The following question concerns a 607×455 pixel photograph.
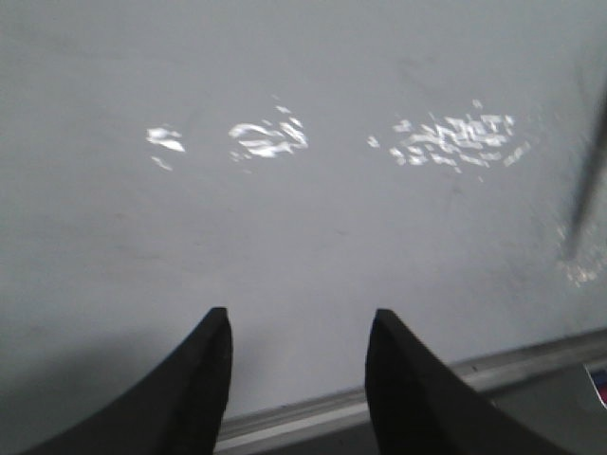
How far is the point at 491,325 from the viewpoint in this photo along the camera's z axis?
10.01 inches

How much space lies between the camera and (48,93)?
0.502 ft

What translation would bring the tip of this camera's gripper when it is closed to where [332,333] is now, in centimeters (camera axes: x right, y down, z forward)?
(1.3, 2.4, 9.9)

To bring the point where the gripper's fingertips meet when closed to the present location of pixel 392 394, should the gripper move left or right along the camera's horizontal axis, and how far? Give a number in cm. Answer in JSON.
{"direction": "right", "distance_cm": 1.8}

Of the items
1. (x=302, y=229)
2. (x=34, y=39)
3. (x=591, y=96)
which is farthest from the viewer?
(x=591, y=96)

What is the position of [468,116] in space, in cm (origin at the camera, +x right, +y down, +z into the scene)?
(7.5, -4.2, 21.4)

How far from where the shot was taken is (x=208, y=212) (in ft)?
0.59

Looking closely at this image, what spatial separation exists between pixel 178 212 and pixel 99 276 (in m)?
0.04

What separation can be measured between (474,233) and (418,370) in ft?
0.53

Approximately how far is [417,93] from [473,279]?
101 millimetres

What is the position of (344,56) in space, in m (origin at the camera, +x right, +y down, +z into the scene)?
(0.016, -0.060, 0.186)

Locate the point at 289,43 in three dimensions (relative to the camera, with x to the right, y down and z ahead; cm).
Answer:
(-0.5, -6.3, 17.7)

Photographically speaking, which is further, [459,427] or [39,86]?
[39,86]

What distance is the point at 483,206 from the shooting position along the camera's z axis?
9.10 inches

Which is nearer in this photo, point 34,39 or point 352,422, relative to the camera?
point 34,39

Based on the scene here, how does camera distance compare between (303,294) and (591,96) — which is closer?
(303,294)

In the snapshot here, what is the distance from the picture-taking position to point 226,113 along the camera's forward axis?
17.4cm

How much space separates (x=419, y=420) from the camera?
0.259 feet

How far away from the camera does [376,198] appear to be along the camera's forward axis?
0.679ft

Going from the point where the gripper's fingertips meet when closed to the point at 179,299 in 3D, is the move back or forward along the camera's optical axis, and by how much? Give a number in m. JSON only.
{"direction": "forward", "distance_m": 0.068}

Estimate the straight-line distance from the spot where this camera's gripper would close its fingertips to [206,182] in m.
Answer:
0.08

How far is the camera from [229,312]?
0.11 meters

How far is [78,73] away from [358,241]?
12.7 cm

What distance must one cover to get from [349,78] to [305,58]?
0.80 inches

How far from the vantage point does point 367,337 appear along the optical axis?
0.734ft

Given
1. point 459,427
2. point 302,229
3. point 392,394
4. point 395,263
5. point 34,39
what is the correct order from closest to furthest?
point 459,427 → point 392,394 → point 34,39 → point 302,229 → point 395,263
